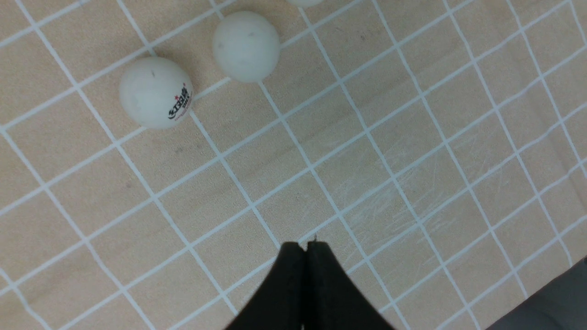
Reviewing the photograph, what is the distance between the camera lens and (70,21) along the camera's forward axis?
242mm

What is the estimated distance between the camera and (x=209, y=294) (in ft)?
0.897

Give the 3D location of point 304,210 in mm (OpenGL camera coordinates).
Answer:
(6, -27, -284)

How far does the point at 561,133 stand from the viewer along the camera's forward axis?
1.073 feet

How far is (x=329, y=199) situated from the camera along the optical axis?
287 millimetres

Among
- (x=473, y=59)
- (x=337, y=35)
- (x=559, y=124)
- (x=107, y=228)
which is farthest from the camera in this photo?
(x=559, y=124)

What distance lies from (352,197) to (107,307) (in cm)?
17.4

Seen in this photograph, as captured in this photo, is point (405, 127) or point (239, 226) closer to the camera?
point (239, 226)

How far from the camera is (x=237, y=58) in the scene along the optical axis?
9.05 inches

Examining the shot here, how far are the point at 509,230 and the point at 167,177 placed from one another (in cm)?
25.9

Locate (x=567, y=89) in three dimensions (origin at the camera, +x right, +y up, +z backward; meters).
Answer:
(0.212, 0.064, -0.325)

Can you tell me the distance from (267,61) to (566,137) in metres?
0.251

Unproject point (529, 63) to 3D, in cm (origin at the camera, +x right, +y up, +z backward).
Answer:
(17.7, 8.1, -31.5)

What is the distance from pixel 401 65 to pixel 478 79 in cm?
6.2

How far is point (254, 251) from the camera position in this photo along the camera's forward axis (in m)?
0.278

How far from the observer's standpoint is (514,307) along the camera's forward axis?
0.332 m

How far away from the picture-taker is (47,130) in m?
0.243

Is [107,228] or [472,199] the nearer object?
[107,228]

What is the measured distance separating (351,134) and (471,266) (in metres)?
0.141

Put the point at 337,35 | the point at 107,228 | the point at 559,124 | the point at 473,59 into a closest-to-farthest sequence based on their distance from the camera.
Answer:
the point at 107,228 < the point at 337,35 < the point at 473,59 < the point at 559,124

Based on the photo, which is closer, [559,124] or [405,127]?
[405,127]

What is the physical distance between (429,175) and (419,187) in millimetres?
11

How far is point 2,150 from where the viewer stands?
239mm
